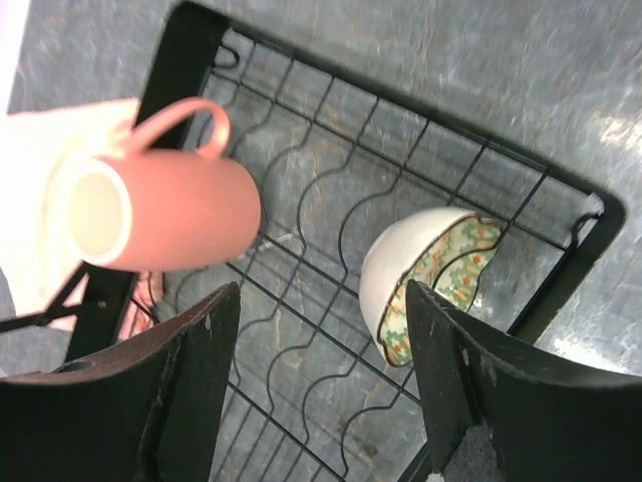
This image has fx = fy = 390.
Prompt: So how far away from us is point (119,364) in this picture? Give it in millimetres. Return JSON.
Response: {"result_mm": 75}

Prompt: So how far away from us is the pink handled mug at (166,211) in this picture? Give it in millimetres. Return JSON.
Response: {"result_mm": 218}

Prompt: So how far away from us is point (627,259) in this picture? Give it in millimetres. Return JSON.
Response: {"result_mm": 218}

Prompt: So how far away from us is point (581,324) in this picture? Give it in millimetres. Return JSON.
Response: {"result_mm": 230}

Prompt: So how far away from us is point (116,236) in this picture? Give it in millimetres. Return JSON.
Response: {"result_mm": 210}

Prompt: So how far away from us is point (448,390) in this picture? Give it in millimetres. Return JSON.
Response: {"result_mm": 98}

